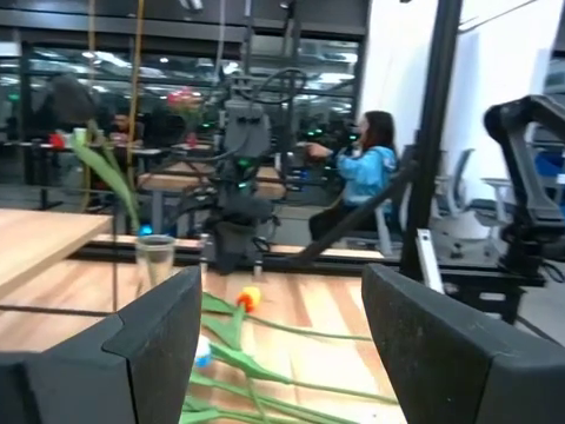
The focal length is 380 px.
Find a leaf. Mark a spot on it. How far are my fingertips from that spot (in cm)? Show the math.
Where the fingertips would meet: at (286, 282), depth ≈ 11.0 cm
Leaf: at (228, 355), depth ≈ 42.0 cm
Forward = object depth - fingertip depth = 42.0 - 11.0 = 31.0 cm
Right of the fingertips ≈ -3.4 cm
Down from the fingertips ≈ 13.5 cm
Straight-line distance = sqrt(forward^2 + right^2 + down^2) = sqrt(31.0^2 + (-3.4)^2 + 13.5^2) = 34.0 cm
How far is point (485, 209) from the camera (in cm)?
386.3
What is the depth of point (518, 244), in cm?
77.5
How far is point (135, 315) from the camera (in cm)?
7.4
